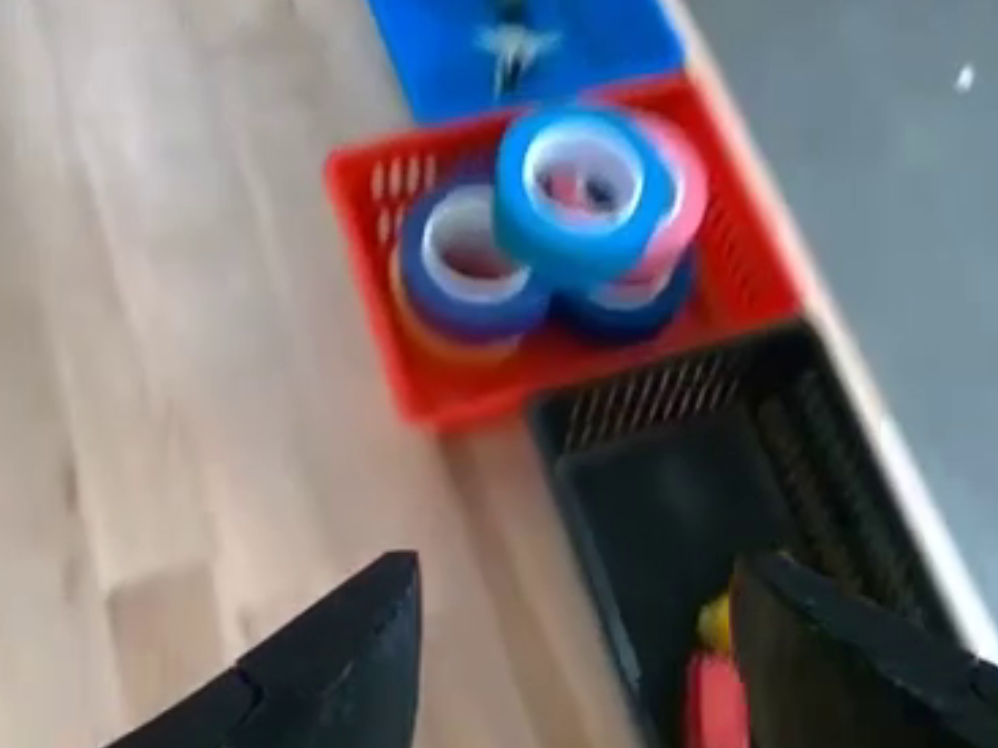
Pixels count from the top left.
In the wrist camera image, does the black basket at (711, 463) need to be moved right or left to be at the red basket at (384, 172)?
left
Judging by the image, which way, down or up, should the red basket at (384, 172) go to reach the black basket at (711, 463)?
down
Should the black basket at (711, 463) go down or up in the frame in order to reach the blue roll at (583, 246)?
up
